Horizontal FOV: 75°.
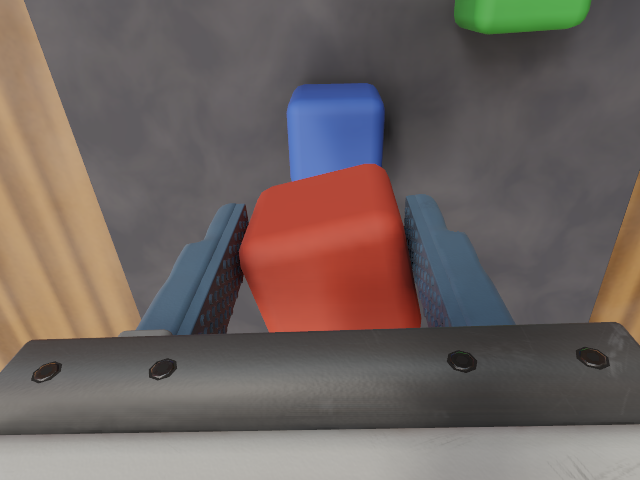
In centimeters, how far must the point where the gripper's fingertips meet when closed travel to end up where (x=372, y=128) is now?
9.1

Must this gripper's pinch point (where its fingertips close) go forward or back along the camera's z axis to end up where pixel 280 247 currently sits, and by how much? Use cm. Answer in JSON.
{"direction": "back", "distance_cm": 3.3}

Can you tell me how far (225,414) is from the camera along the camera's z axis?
0.06 m

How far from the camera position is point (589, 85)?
0.865ft

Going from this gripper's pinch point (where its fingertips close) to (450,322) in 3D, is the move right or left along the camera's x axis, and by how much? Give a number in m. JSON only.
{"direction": "right", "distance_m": 0.028}

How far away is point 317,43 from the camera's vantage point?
256 millimetres

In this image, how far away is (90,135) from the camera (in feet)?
0.95

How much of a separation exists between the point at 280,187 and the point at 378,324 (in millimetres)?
65

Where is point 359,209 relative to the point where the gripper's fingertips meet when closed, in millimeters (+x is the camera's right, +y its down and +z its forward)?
(10, -3, -32)

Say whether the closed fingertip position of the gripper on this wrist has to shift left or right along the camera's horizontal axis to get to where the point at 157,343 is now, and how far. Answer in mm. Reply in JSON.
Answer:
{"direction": "left", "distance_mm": 32}

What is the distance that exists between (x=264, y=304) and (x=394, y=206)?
2.12 inches

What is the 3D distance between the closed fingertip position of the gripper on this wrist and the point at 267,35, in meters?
0.15

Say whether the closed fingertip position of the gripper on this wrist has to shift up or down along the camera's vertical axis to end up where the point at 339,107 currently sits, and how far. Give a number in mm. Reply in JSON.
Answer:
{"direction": "up", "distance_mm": 64}

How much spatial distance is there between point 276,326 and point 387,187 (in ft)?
0.20

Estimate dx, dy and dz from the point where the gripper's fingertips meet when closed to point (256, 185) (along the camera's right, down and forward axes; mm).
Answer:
(-48, -32, 141)

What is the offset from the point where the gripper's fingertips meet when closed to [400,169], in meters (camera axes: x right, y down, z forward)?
(0.054, -0.042, 0.132)

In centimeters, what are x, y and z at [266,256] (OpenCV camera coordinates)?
(-1.7, 0.5, 13.1)

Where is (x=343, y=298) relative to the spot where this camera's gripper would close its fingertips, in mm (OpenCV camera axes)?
(5, 26, -26)

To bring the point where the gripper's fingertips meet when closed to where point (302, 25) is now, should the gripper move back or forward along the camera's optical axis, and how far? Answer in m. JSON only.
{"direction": "forward", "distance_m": 0.087}

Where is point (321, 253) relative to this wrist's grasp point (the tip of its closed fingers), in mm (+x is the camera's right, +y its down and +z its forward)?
(-2, 11, -34)
